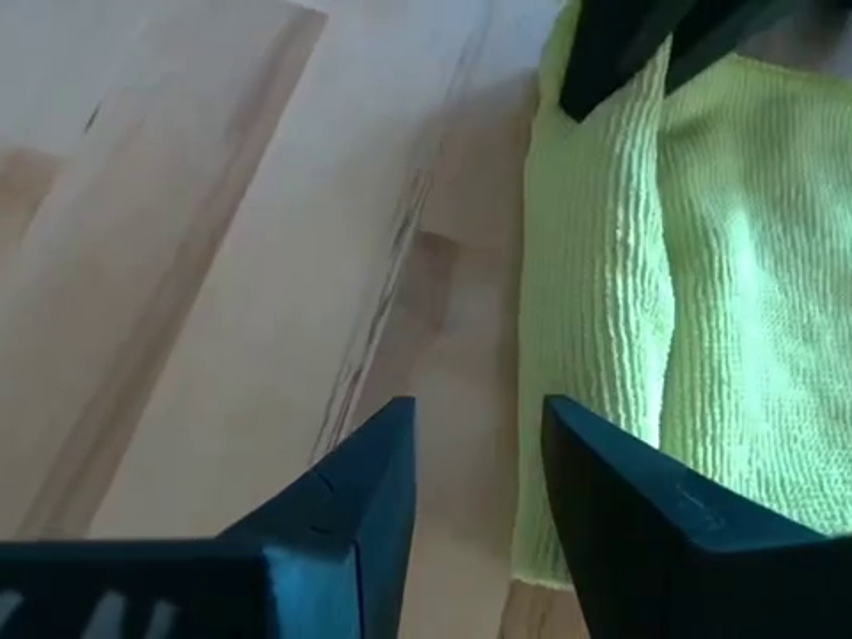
Distance from the claw tips to the green towel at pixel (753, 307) is estimated at 3.4 inches.
